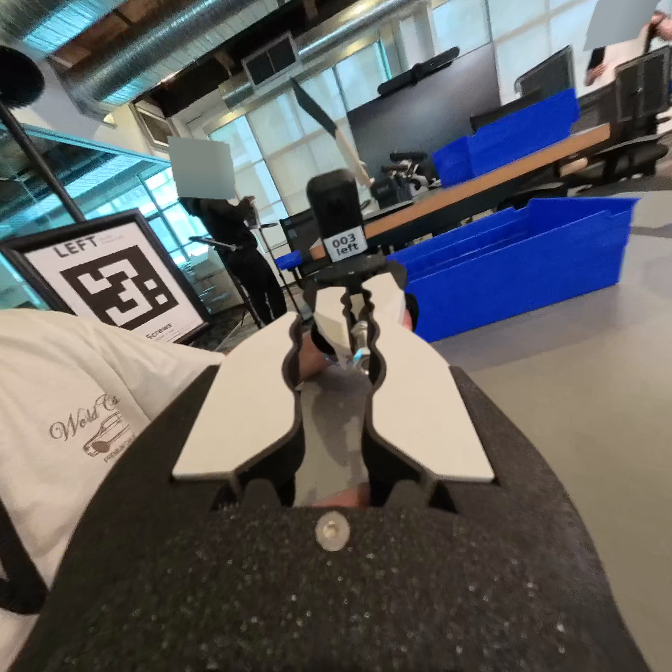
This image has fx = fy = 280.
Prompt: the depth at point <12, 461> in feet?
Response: 0.9

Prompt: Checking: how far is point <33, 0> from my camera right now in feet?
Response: 6.1

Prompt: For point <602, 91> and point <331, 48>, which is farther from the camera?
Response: point <331, 48>

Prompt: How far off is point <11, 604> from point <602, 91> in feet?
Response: 11.5

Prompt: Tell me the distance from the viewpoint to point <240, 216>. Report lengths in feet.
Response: 6.9

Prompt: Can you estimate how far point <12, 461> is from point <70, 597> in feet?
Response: 1.2

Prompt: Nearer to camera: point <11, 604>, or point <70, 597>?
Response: point <70, 597>

